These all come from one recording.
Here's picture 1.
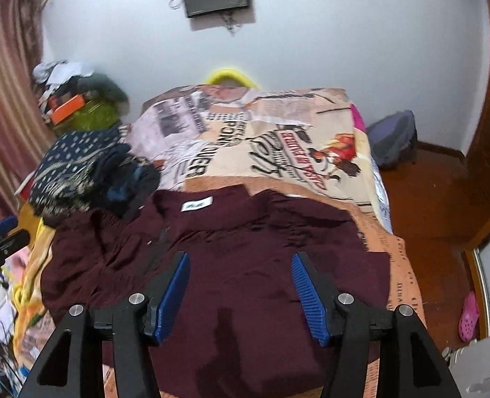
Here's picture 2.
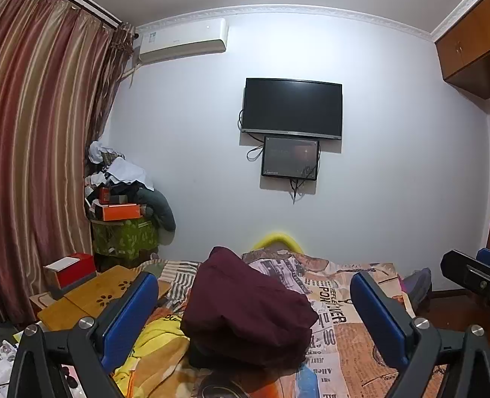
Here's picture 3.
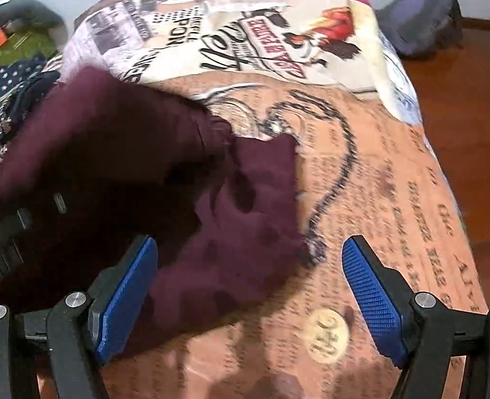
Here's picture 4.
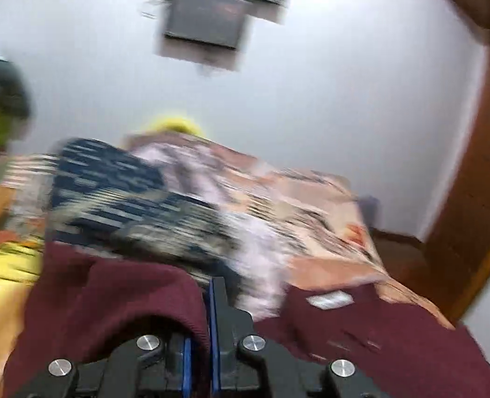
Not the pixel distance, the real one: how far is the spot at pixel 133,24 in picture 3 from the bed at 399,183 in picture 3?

26.6 inches

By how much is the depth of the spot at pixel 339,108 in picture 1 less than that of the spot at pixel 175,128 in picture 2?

44.8 inches

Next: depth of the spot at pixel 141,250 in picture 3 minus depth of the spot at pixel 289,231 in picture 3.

-4.4 inches

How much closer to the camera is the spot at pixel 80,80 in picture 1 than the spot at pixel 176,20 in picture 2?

23.0 inches

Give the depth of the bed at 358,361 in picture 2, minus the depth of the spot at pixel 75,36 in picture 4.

-27.4 inches

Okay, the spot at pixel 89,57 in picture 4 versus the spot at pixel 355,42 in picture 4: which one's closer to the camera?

the spot at pixel 89,57 in picture 4

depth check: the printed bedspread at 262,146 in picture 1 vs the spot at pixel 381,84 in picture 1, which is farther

the spot at pixel 381,84 in picture 1

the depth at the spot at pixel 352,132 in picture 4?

65.1 inches

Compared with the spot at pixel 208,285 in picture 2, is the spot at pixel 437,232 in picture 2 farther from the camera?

yes

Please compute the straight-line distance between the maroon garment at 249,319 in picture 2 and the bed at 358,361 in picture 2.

12.0 inches

